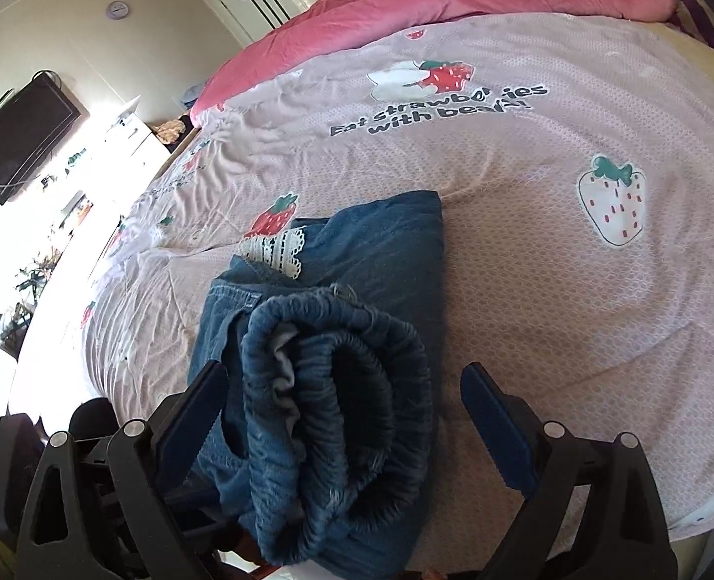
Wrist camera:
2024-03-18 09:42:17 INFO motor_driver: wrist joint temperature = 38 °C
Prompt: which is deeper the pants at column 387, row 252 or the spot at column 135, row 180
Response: The spot at column 135, row 180

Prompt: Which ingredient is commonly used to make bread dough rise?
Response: Yeast

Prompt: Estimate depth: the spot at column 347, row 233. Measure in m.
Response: 0.181 m

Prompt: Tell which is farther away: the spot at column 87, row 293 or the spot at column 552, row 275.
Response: The spot at column 87, row 293

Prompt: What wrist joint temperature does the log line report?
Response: 38 °C

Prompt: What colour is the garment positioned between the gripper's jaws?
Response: The garment is blue.

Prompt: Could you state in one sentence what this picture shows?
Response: The picture shows a gripper reaching towards a bundled item of denim clothing on a bed with printed bedding.

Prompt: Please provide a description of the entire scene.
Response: A folded and rolled denim garment with an elasticated band lies on a bed covered with a pale pink, strawberry-patterned sheet, between the two dark jaws of a gripper. A brighter pink cover lies along the far side of the bed. In the tilted background, a dark screen is mounted on a pale wall above a white surface holding various small items.

